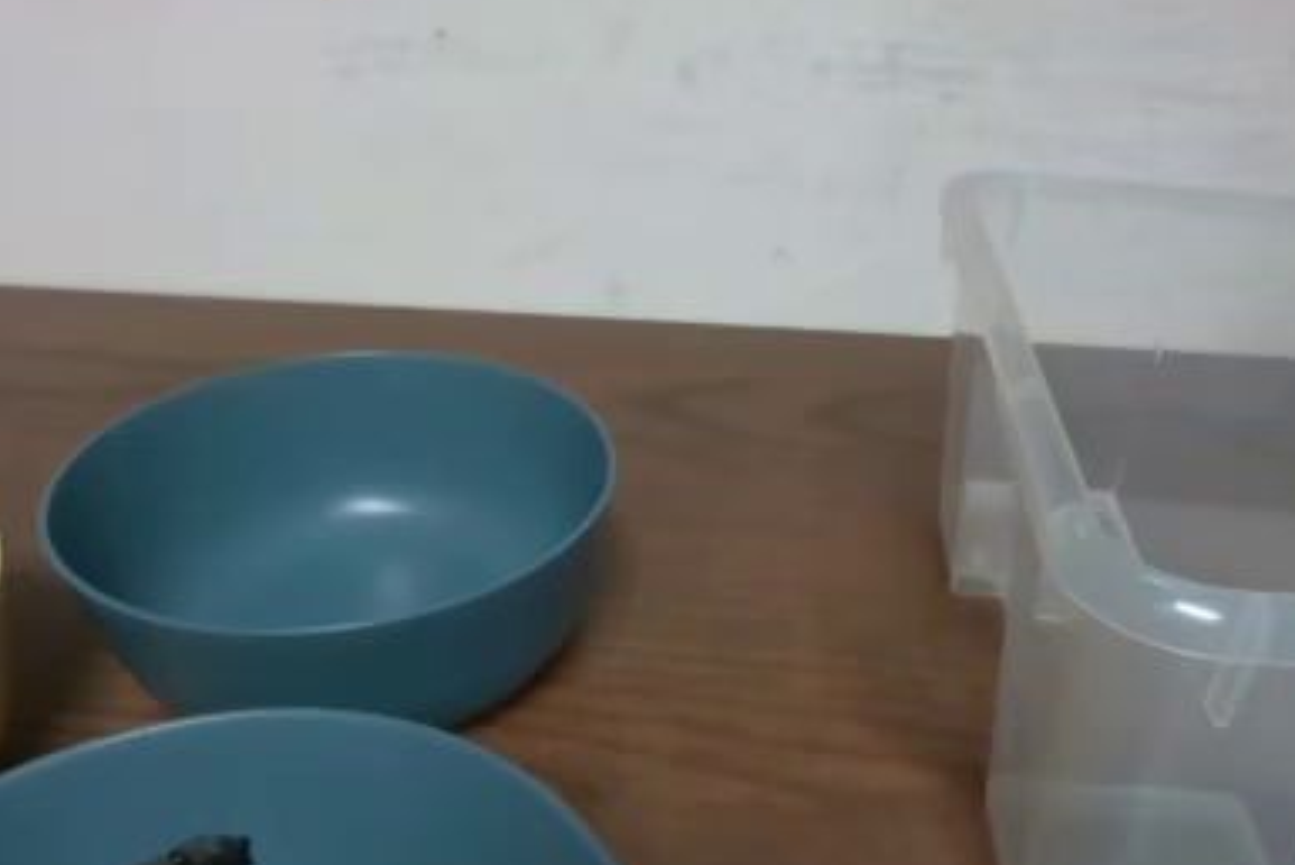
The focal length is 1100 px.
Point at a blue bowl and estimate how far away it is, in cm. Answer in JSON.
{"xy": [321, 526], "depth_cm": 40.1}
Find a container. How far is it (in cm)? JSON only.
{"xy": [1263, 368], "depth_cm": 43.9}
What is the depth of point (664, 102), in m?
0.542
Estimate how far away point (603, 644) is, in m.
0.371
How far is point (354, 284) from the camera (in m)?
0.597
